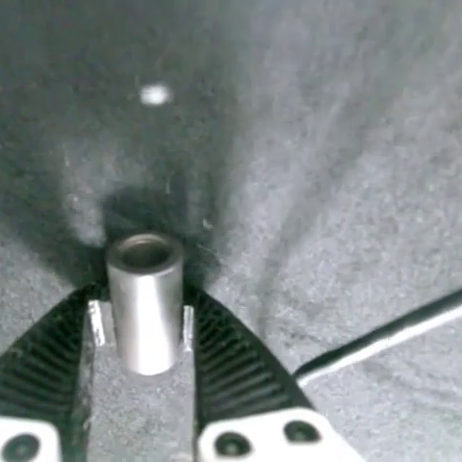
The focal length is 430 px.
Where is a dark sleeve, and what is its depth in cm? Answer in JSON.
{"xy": [142, 298], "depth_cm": 11.1}
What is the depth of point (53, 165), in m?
0.115
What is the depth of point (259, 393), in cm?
8.8
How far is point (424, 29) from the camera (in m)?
0.090
